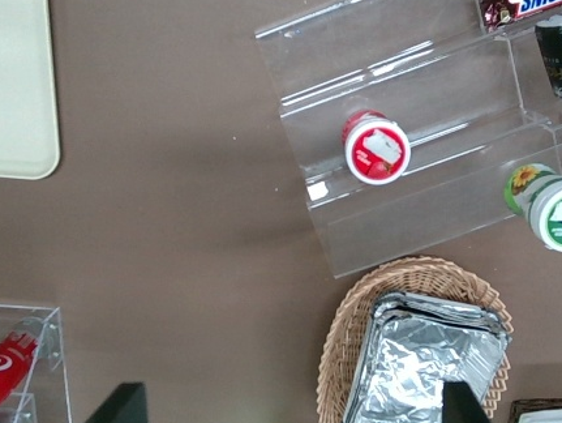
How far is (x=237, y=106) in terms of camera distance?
22.73 inches

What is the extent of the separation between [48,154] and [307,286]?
328 millimetres

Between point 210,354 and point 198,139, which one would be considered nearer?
point 198,139

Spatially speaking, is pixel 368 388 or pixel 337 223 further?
pixel 368 388

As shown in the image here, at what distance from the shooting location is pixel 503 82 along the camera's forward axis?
55.4cm

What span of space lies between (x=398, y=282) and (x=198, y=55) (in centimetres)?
34.6

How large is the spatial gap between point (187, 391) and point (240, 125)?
0.355 m

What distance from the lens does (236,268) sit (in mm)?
636

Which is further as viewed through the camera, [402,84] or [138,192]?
[138,192]

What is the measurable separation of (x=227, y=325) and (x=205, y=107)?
271 millimetres

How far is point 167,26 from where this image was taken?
21.79 inches

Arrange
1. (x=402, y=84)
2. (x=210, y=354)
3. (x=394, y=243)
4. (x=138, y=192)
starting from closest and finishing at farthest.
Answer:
(x=394, y=243) < (x=402, y=84) < (x=138, y=192) < (x=210, y=354)

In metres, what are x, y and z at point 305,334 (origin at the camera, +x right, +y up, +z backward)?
(0.032, -0.158, -0.661)

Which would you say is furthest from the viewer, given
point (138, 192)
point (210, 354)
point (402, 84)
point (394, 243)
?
point (210, 354)

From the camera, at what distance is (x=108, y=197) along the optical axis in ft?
2.023

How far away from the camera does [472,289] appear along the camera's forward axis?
59.9 cm

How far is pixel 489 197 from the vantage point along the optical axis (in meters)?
0.484

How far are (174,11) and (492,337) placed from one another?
1.605 feet

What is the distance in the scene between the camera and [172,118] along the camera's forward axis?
58.5 cm

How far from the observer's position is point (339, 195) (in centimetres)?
58.0

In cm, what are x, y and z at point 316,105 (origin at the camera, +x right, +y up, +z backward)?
(3.9, 11.6, -56.3)

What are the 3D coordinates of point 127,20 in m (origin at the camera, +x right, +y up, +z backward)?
(-0.157, 0.197, -0.553)

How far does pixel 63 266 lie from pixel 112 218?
89mm
